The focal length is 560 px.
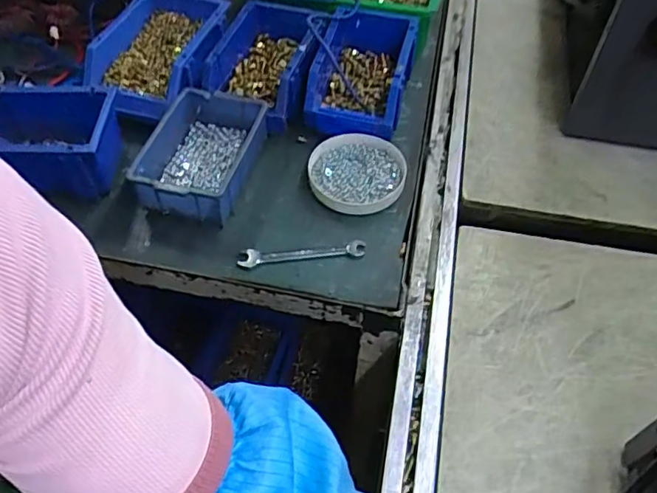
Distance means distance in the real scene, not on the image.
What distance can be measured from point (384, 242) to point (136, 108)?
301 mm

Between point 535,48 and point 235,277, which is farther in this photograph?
point 535,48

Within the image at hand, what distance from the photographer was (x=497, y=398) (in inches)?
18.99

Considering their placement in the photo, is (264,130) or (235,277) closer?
(235,277)

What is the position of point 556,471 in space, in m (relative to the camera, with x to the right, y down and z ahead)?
(0.181, 0.179, 0.447)

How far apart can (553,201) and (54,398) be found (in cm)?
56.6

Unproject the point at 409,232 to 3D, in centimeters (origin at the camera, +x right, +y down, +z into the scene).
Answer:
(8.3, -1.4, 57.9)

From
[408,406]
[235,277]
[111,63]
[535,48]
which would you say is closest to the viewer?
[408,406]

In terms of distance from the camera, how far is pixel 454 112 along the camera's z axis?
2.442 ft

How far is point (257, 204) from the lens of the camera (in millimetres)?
587

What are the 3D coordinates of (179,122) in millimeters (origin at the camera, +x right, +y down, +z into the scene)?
(-166, -138, 626)

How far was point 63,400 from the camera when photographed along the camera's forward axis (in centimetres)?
19.6

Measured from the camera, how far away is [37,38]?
70.9 cm

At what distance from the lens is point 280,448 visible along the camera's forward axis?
10.07 inches

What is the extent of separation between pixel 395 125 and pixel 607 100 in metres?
0.238

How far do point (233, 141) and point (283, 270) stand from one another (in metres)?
0.175

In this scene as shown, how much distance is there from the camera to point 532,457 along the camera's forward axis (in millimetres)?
454

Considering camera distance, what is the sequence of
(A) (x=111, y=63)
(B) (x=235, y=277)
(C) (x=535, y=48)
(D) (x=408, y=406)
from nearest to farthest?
(D) (x=408, y=406) < (B) (x=235, y=277) < (A) (x=111, y=63) < (C) (x=535, y=48)

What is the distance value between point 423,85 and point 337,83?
0.140 meters

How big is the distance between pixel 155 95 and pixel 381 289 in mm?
321

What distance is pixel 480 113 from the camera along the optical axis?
72.3 cm

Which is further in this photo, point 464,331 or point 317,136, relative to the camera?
point 317,136

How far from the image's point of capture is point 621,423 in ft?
1.540
